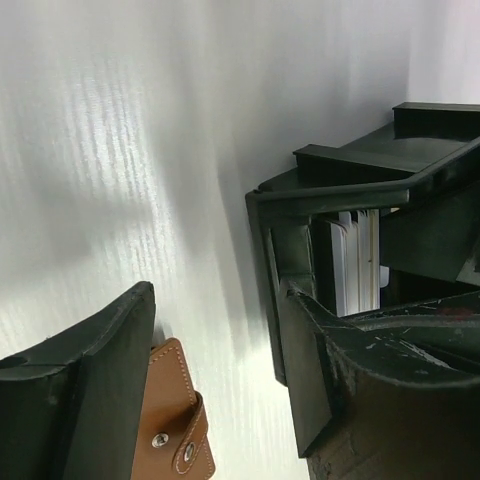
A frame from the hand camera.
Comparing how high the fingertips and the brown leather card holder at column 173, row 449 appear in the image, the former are higher.
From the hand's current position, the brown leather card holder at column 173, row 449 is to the left.
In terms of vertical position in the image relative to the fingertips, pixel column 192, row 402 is further down.
